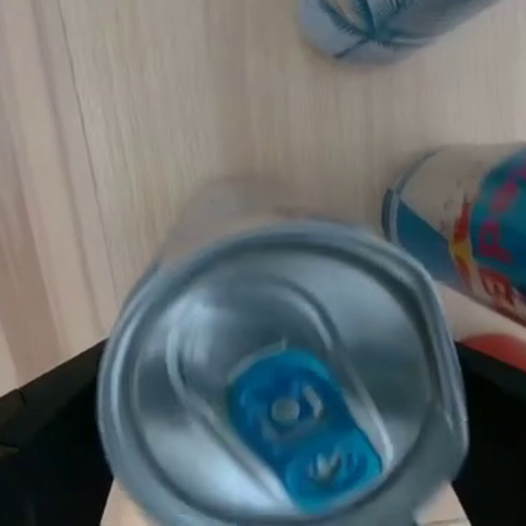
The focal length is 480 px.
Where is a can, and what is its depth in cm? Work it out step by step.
Position in the image: (281, 392)
Edges: (105, 353), (453, 351)
Size in pixels = √((453 - 105)² + (353 - 351)²) = 348 px
Physical size ≈ 5.5 cm
Depth = focal length × physical size / size in pixels = 480 × 5.5 / 348 = 7.6 cm
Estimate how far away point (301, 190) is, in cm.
19.3
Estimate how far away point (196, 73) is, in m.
0.183
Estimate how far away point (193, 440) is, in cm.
7.4
